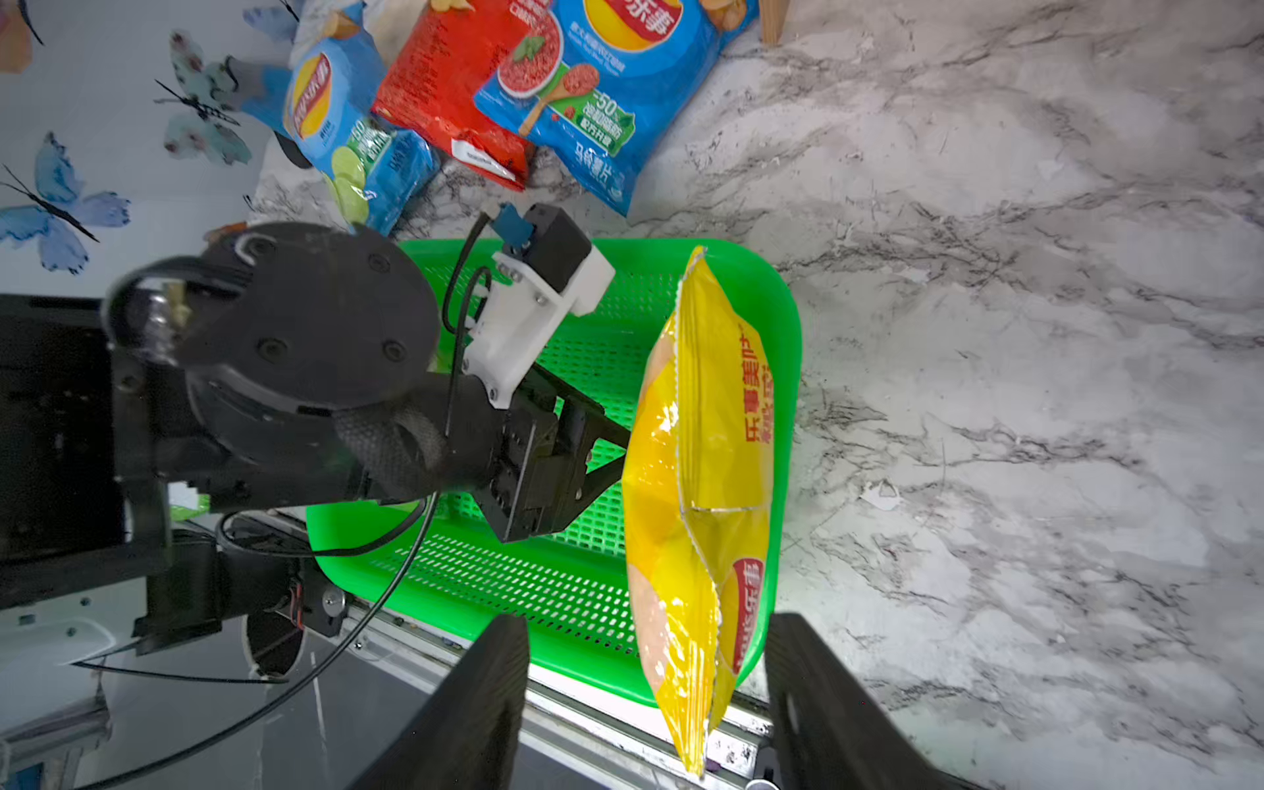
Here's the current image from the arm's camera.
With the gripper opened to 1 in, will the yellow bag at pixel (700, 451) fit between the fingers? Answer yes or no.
No.
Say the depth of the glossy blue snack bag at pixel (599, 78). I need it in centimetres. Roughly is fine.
Approx. 36 cm.
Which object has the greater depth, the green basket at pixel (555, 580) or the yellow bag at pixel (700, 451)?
The green basket.
